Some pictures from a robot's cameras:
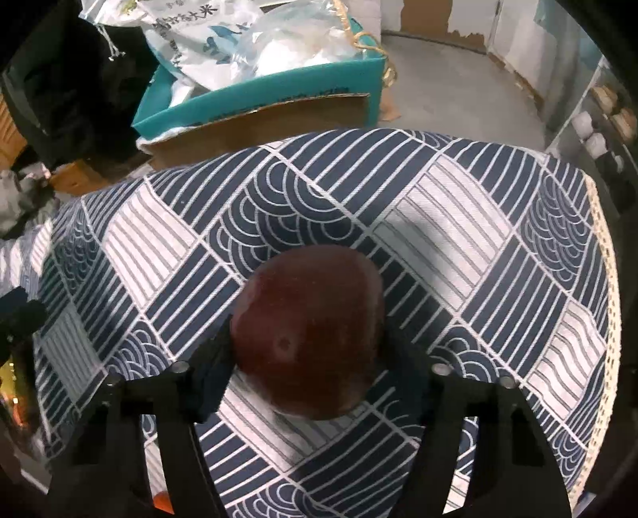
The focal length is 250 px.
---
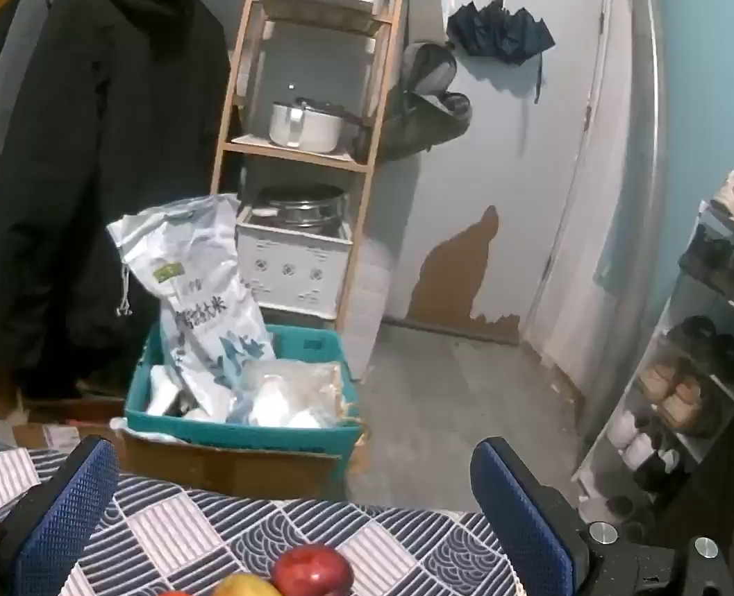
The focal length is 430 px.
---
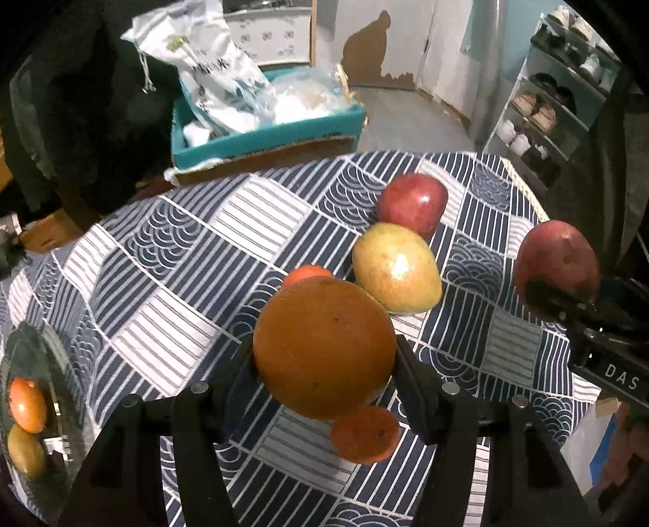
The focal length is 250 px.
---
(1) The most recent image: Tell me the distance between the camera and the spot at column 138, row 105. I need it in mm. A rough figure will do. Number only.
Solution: 329
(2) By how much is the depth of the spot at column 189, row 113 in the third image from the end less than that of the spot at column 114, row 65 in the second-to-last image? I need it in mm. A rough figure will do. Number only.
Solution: 279
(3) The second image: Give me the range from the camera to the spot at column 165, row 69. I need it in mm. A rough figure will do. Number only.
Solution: 665
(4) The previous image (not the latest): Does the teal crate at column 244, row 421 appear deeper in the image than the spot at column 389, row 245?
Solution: no
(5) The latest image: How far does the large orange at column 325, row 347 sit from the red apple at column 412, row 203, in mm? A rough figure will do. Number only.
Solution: 161
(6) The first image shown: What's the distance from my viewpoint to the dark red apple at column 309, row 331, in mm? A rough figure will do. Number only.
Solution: 81
